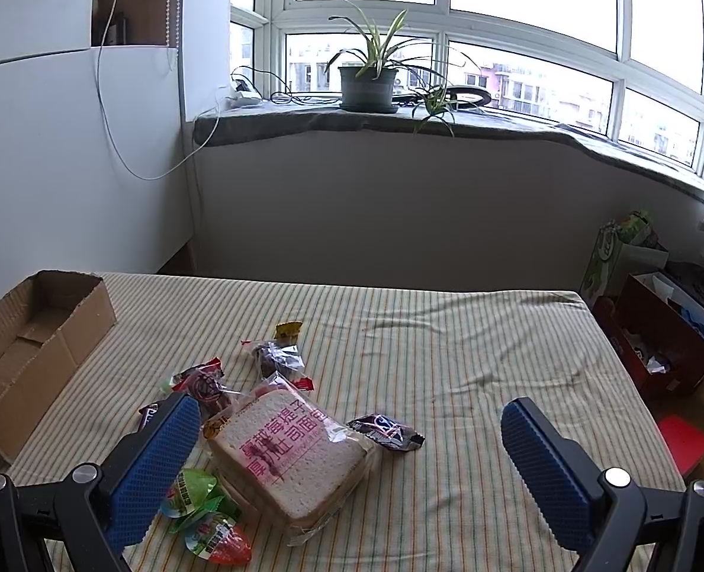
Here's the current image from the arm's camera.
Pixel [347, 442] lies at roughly 245 mm from the camera.
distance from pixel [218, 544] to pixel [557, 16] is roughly 1909 mm
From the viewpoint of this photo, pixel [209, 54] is 810 mm away.
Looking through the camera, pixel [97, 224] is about 546 mm away.
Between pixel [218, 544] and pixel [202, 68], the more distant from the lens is pixel [202, 68].
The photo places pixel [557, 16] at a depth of 1084 mm.
